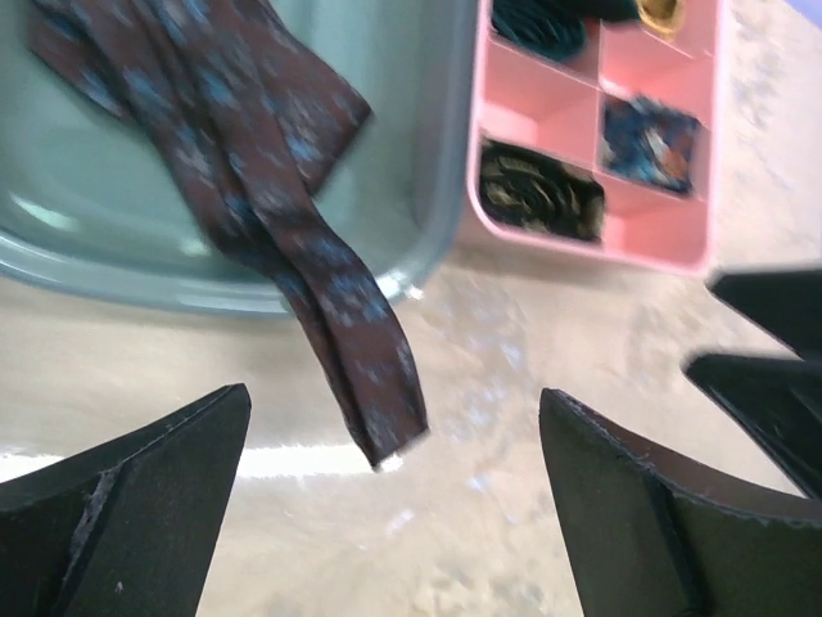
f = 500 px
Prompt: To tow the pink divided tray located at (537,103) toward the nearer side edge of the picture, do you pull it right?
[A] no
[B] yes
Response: B

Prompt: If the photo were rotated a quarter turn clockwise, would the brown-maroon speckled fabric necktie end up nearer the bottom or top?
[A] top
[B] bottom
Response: A

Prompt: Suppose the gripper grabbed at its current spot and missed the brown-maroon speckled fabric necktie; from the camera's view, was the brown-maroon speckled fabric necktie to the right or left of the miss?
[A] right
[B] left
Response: B

